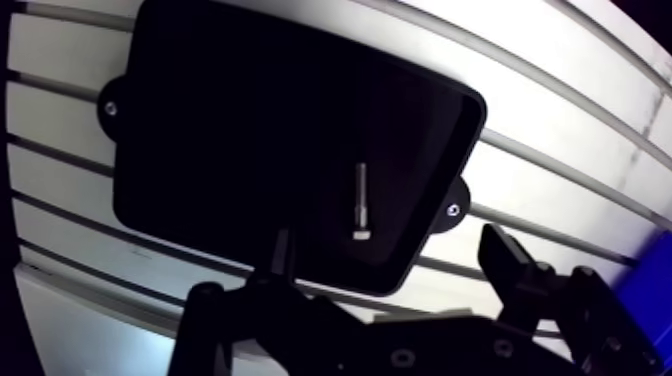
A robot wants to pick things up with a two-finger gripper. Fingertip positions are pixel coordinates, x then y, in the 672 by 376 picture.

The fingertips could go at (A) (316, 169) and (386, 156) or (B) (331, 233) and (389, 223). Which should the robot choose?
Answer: B

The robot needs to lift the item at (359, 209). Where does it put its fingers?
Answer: [[316, 226], [403, 219]]

